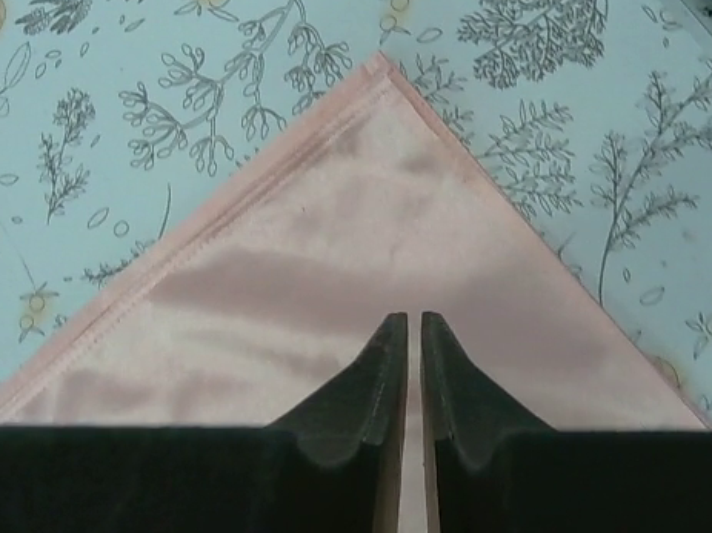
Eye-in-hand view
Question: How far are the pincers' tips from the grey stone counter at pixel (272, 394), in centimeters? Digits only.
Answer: Not in the image

